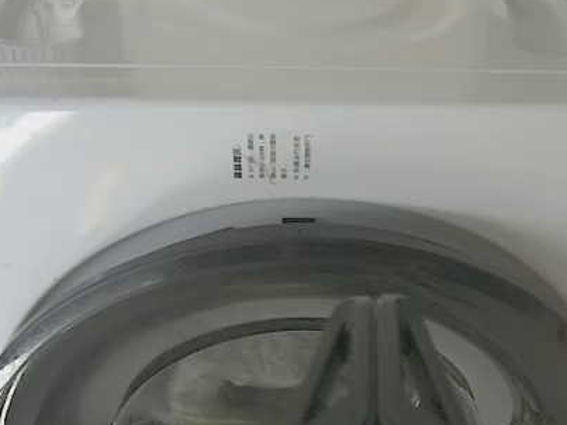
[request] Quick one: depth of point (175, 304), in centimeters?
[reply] Maybe 41.5 centimeters.
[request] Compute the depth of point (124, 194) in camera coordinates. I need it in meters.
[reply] I'd say 0.420 meters.
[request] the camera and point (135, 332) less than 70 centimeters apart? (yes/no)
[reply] yes
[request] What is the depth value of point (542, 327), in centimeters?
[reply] Roughly 40.1 centimeters.
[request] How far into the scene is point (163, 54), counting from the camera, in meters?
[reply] Approximately 0.441 meters.
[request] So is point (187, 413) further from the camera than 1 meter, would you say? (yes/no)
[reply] no
